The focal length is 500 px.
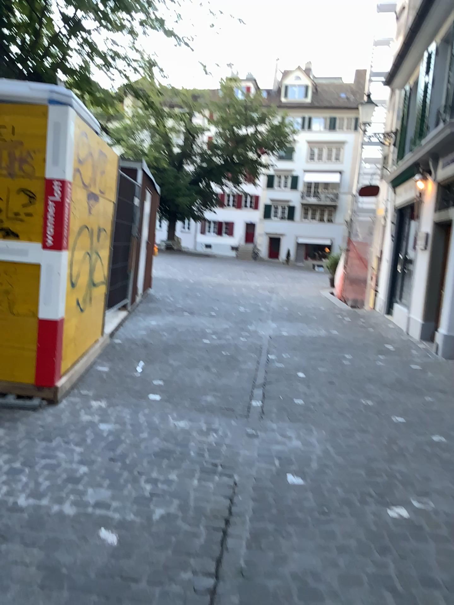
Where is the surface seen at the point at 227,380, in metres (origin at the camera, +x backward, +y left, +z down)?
(-4.94, -0.01, 0.83)

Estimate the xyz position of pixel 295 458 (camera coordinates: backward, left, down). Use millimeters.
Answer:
(-3035, -419, 981)

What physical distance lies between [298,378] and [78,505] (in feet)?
9.26

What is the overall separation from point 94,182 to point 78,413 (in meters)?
2.09

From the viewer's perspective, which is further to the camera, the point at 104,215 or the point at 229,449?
the point at 104,215

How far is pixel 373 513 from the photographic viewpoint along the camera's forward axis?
252cm

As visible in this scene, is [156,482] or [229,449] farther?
[229,449]

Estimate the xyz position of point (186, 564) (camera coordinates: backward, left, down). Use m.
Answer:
(-2.05, 0.16, 1.09)

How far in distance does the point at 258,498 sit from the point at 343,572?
0.59 metres

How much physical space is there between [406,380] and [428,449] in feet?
5.56

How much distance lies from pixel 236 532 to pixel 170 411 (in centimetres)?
183

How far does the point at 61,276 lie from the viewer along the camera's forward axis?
3.79 metres

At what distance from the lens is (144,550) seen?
6.86 feet

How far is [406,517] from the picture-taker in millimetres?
2482

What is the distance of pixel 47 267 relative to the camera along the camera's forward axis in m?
3.65

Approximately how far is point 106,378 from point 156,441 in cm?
155

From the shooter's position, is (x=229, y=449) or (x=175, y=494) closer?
(x=175, y=494)

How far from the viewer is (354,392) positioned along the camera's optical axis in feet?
14.4

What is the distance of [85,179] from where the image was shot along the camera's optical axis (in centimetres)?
452

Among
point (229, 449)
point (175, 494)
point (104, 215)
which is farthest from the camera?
point (104, 215)

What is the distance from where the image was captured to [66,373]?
4.14 meters

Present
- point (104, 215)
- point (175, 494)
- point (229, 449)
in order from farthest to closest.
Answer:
point (104, 215)
point (229, 449)
point (175, 494)

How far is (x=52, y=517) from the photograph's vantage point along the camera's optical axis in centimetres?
226
